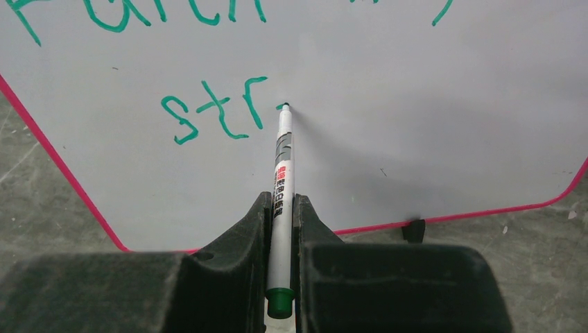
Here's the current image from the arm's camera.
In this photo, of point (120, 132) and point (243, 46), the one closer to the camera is point (243, 46).
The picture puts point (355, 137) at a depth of 22.1 centimetres.
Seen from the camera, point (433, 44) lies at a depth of 18.3 centimetres.
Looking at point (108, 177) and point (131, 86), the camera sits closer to point (131, 86).
